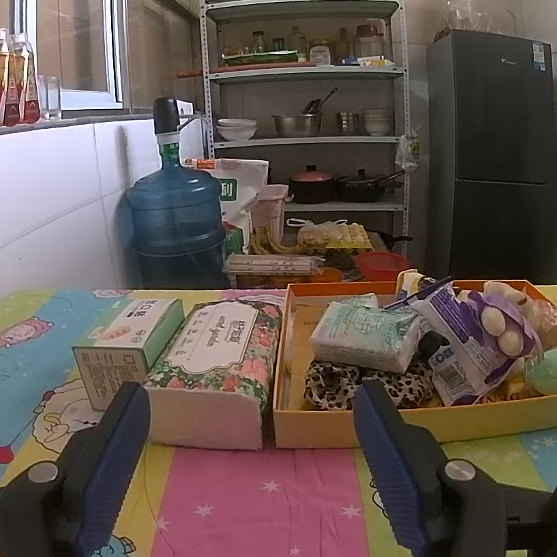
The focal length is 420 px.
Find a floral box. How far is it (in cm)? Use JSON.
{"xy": [208, 386], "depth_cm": 26.3}
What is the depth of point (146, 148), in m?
1.269
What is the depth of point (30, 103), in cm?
66.0
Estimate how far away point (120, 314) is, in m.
0.348
